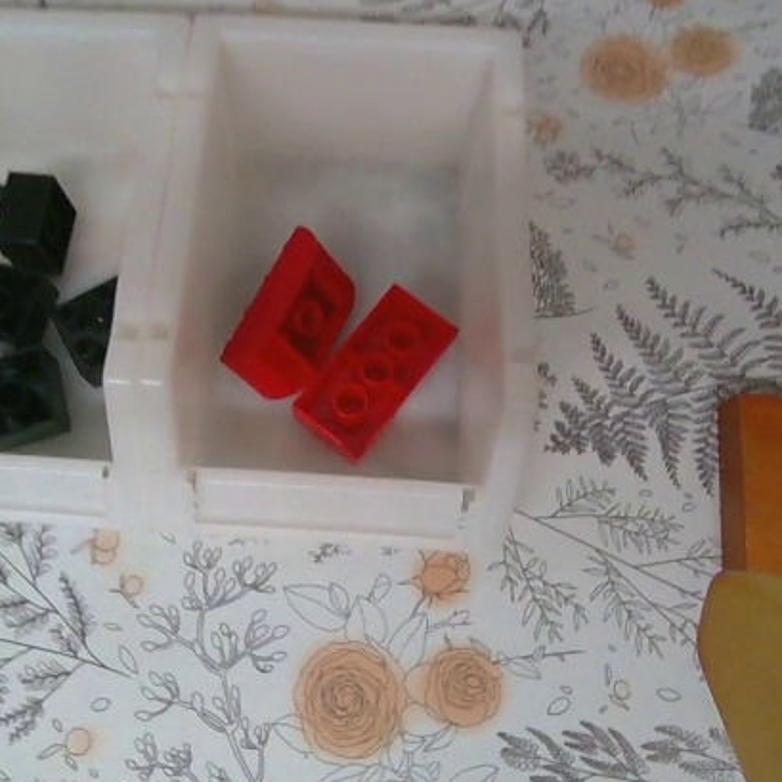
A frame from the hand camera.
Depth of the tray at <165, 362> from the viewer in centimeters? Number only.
22.7

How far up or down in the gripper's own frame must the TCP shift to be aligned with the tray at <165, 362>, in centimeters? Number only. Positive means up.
-3.3

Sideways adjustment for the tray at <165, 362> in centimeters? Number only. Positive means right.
-4.8

